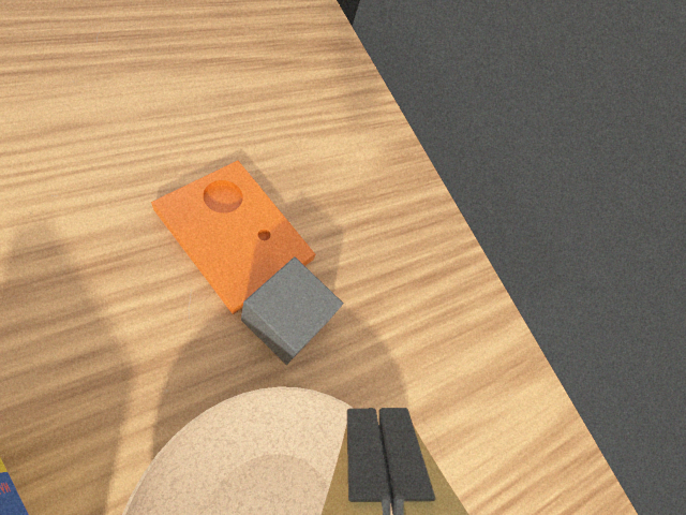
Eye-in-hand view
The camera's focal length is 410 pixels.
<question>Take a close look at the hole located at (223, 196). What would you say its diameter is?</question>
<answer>26 mm</answer>
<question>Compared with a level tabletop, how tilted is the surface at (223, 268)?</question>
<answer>0°</answer>
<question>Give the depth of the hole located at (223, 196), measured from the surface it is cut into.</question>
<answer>6 mm</answer>
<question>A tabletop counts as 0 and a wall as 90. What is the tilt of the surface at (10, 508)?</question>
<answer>90°</answer>
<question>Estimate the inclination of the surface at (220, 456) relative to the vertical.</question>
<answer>58°</answer>
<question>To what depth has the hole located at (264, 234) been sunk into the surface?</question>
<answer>6 mm</answer>
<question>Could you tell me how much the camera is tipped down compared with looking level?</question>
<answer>61°</answer>
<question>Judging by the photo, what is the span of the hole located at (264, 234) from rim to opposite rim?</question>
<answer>8 mm</answer>
